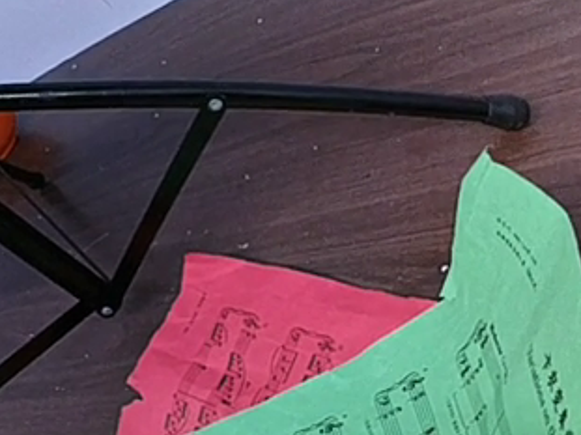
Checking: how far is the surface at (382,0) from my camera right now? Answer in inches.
18.1 in or so.
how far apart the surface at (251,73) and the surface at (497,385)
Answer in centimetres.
Around 34.0 cm.
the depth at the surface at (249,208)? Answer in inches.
The camera is 15.7 in from the surface at (249,208).
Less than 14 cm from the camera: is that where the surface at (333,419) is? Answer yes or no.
no
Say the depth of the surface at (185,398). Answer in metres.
0.319 m from the camera.
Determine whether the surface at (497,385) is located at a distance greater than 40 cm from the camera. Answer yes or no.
no
